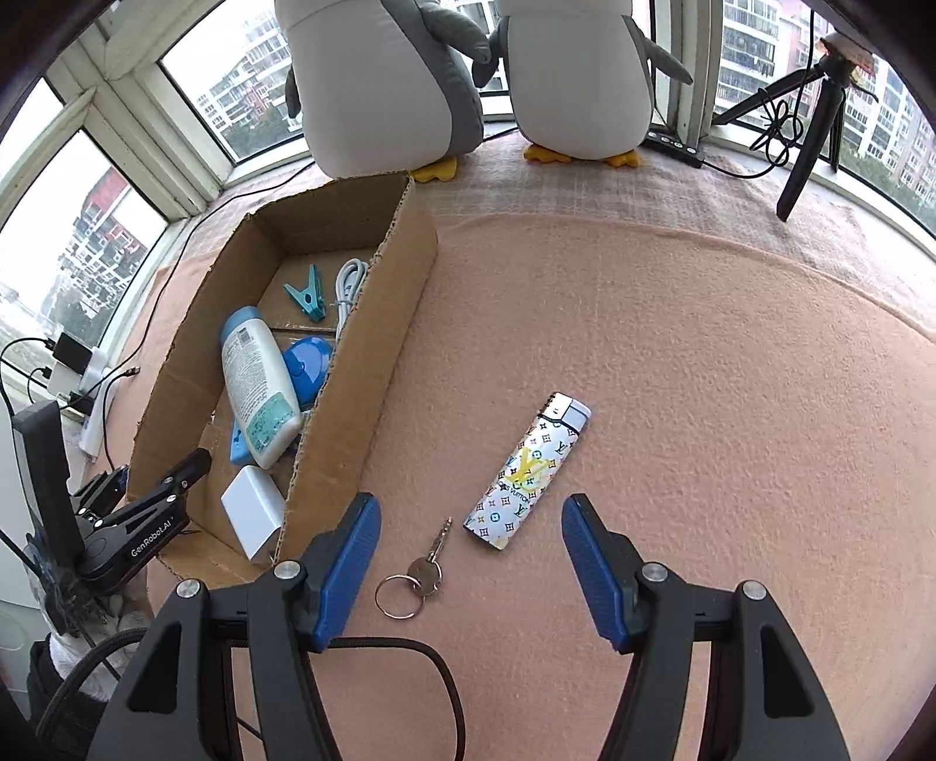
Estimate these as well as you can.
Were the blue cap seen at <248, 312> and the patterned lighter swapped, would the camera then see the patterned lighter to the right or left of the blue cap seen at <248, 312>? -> Left
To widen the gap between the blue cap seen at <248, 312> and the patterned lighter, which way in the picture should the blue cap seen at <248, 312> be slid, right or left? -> Left
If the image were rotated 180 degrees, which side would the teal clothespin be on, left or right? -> Right
